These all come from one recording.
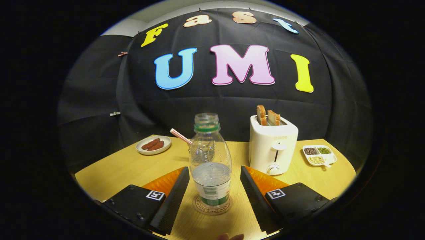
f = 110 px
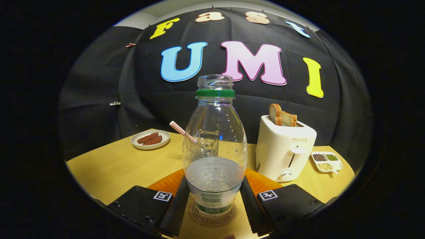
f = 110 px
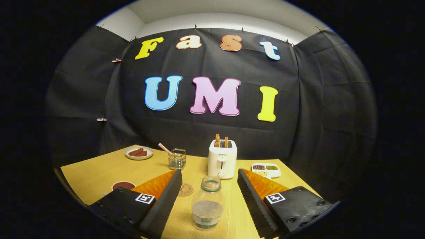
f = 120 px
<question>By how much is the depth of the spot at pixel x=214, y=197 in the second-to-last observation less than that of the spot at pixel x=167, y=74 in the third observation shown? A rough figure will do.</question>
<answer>717 millimetres</answer>
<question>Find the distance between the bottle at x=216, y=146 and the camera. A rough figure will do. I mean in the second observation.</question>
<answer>approx. 83 millimetres</answer>
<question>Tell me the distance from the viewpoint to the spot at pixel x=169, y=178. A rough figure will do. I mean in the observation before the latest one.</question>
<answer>approx. 101 millimetres</answer>
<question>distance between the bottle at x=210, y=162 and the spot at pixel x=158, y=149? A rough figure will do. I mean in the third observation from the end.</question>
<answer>approx. 393 millimetres</answer>
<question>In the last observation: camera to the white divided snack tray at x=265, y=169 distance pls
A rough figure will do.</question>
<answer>approx. 468 millimetres</answer>
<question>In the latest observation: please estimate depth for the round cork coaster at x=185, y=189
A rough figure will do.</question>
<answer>approx. 304 millimetres</answer>
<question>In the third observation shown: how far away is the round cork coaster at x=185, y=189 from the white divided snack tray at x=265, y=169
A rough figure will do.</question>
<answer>approx. 387 millimetres</answer>
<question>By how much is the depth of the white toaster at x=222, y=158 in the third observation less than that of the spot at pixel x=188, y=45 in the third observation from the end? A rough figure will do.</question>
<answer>91 millimetres</answer>
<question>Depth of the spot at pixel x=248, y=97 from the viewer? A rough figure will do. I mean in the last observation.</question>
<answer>approx. 762 millimetres</answer>
